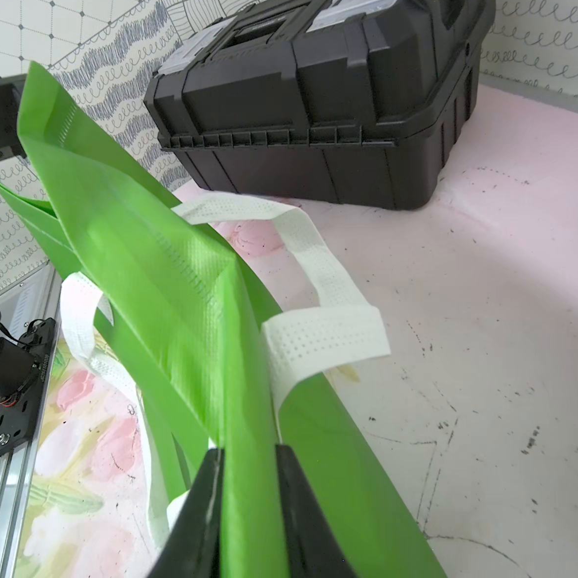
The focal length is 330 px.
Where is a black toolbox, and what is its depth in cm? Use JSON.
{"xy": [314, 100], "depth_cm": 32.1}
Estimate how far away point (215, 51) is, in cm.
41.7
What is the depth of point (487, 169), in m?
0.35
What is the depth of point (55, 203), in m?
0.14
